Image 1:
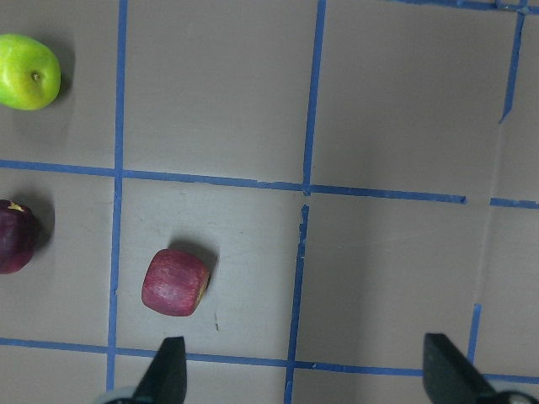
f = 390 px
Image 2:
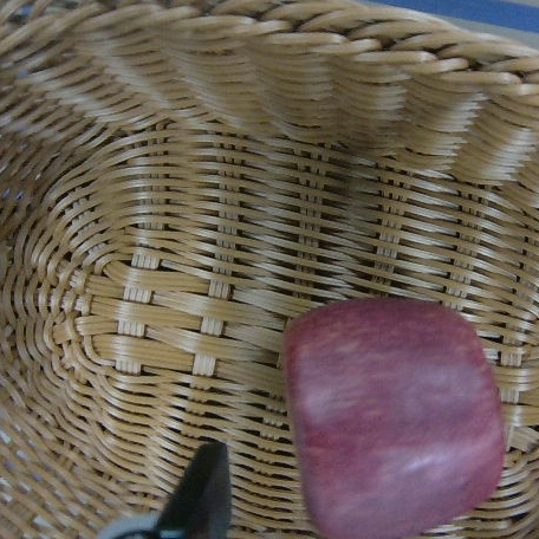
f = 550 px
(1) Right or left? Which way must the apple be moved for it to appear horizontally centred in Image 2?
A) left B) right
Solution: A)
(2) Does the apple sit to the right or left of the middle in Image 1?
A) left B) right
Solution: A)
